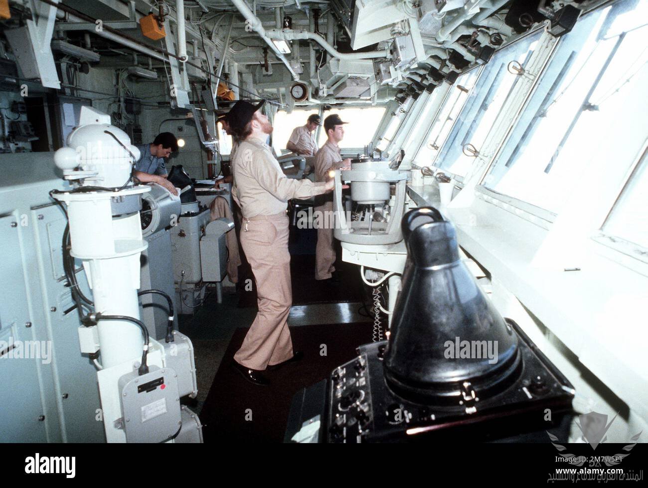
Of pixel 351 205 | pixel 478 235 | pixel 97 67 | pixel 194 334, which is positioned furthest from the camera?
pixel 97 67

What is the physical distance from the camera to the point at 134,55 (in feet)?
20.2

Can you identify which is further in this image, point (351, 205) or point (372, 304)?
point (372, 304)

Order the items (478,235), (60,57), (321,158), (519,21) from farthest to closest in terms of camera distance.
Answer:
(60,57)
(321,158)
(519,21)
(478,235)

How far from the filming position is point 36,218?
1.50m

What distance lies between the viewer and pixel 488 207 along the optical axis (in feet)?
6.77

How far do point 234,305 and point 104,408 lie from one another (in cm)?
281

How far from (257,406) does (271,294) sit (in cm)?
72

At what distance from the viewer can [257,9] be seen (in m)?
4.90

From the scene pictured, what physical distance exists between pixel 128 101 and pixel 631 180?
8.54 m

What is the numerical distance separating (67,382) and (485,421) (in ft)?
5.63

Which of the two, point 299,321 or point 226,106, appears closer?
point 299,321

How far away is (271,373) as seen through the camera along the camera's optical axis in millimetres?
2986

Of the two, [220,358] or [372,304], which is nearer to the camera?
[220,358]

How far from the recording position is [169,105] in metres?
8.01

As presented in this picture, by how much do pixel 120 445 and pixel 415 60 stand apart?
304 cm

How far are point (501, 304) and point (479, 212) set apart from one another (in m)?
0.94

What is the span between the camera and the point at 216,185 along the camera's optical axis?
490 centimetres

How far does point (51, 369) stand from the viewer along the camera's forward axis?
1.58 metres

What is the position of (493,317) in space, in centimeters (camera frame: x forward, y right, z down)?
(78, 33, 14)

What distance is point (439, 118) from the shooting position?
465cm

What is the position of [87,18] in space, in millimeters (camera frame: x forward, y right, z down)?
(1944, -1136, -1083)

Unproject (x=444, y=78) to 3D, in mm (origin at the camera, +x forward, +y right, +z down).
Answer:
(4398, 1310, -1804)
